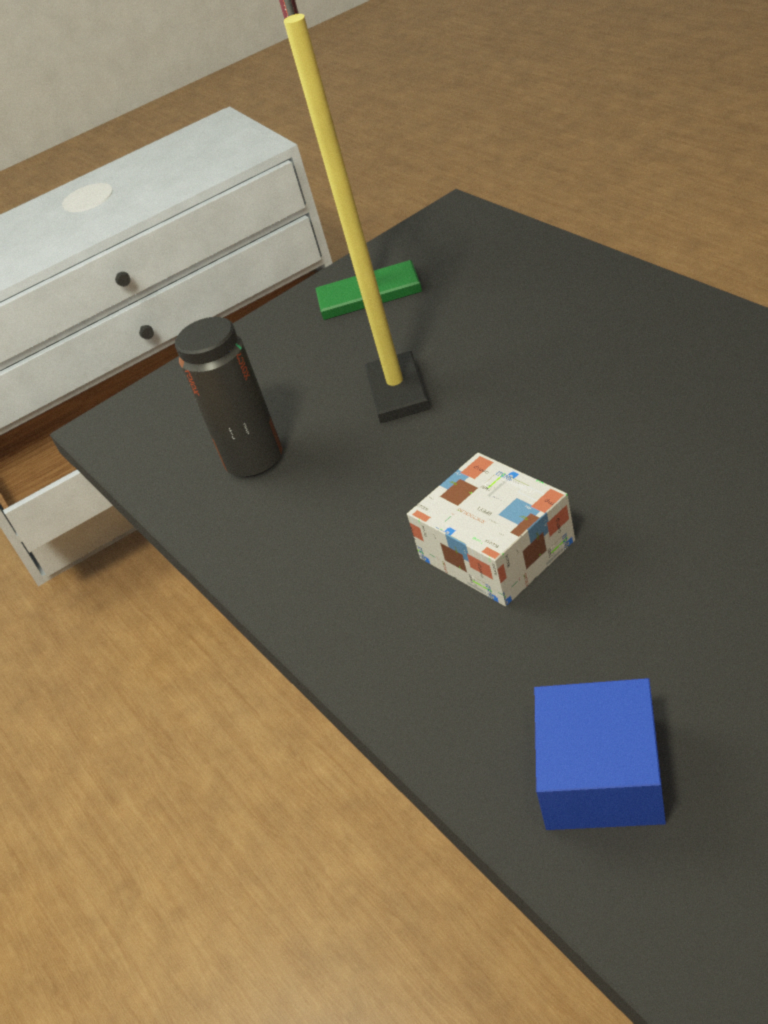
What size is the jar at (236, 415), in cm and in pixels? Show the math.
True size ≈ 15.8 cm
Edge pixels: (198, 320), (259, 473)
Apparent size = √((259 − 198)² + (473 − 320)²) = 165 px
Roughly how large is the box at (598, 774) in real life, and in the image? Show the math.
True size ≈ 9.4 cm
Edge pixels: (591, 683), (602, 826)
Apparent size = √((602 − 591)² + (826 − 683)²) = 143 px
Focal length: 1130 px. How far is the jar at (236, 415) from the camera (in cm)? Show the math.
Distance = focal length × true size ÷ apparent size = 1130 × 15.8 ÷ 165 = 108.2 cm
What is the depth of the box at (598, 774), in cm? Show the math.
Distance = focal length × true size ÷ apparent size = 1130 × 9.4 ÷ 143 = 74.3 cm
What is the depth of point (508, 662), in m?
0.871
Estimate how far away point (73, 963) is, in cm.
168.6
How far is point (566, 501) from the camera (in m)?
0.916
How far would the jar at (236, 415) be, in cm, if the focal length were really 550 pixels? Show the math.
Distance = focal length × true size ÷ apparent size = 550 × 15.8 ÷ 165 = 52.7 cm
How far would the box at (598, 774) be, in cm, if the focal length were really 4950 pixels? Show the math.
Distance = focal length × true size ÷ apparent size = 4950 × 9.4 ÷ 143 = 325.4 cm
